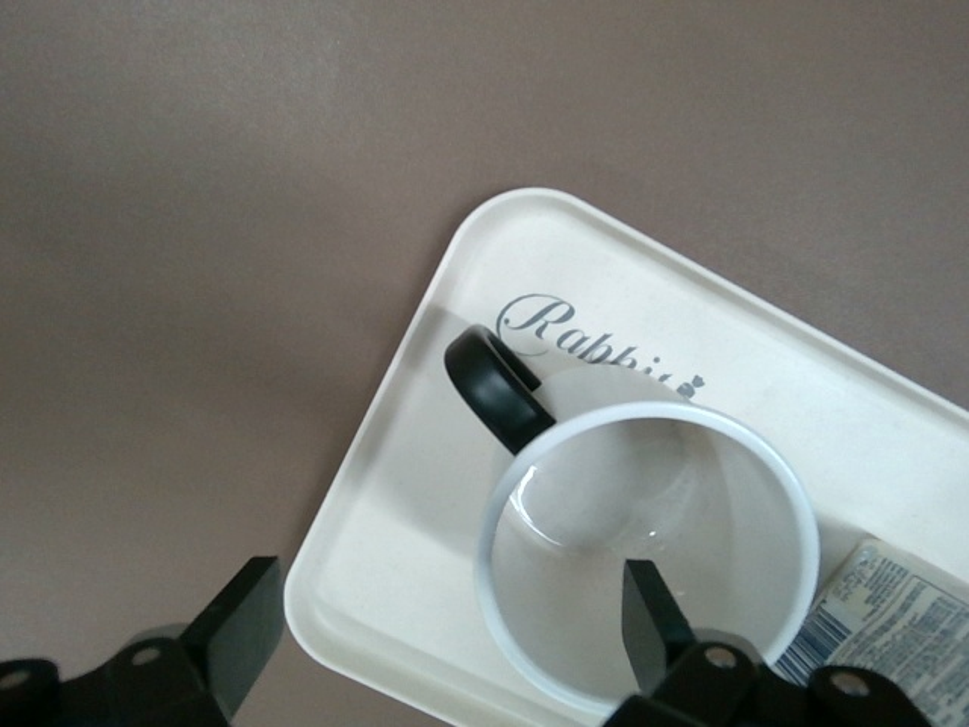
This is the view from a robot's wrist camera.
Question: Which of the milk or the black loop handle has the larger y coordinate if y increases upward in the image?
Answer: the black loop handle

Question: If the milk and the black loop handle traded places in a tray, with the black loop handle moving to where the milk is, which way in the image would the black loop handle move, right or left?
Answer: right

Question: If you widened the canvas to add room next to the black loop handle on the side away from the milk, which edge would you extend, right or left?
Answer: left

